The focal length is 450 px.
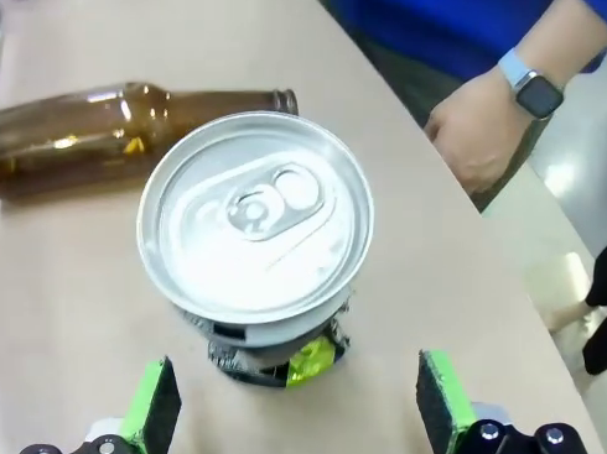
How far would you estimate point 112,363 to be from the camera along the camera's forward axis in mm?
199

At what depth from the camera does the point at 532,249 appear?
126.7 cm

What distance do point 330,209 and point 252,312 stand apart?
0.029 meters

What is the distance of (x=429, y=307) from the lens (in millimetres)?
230

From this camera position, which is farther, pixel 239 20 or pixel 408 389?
pixel 239 20

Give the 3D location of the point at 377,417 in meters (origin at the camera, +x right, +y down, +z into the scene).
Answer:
(0.035, 0.089, 0.196)

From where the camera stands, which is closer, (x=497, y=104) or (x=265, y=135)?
(x=265, y=135)

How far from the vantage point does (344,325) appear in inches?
8.67

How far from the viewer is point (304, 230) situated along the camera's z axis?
3.94 inches

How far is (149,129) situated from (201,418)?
15.1cm

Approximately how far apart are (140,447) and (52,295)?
15.4 cm

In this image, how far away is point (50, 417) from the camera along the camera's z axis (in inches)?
7.06

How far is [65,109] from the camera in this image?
0.218 m

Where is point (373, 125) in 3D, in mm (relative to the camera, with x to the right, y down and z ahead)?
(48, -70, 301)

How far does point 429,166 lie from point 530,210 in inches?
49.41

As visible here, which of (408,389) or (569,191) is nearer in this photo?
(408,389)

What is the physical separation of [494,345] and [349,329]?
0.264 feet

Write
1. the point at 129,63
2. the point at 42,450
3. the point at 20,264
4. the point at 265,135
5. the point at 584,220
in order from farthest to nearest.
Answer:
the point at 584,220
the point at 129,63
the point at 20,264
the point at 265,135
the point at 42,450

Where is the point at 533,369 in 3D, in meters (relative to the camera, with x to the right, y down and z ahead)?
(0.126, 0.076, 0.214)

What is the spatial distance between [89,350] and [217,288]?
0.478ft

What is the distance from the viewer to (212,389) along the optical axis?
19.7 cm

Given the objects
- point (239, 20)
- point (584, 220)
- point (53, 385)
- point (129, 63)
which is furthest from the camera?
point (584, 220)

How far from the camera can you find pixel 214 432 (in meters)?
0.186
